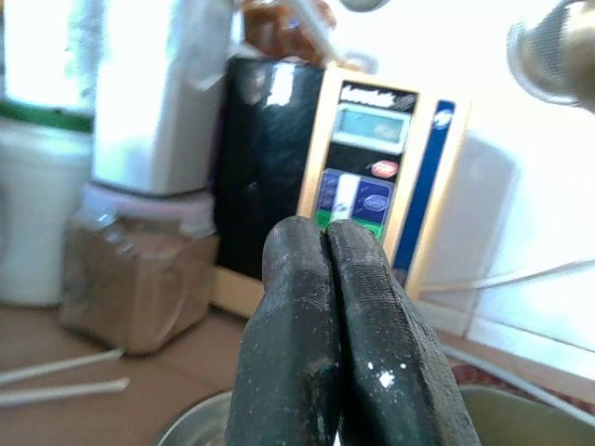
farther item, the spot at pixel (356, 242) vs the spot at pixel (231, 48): the spot at pixel (231, 48)
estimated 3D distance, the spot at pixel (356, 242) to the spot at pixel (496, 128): 48.6 cm
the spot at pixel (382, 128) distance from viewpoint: 35.0 cm
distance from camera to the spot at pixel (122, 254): 31.7 cm
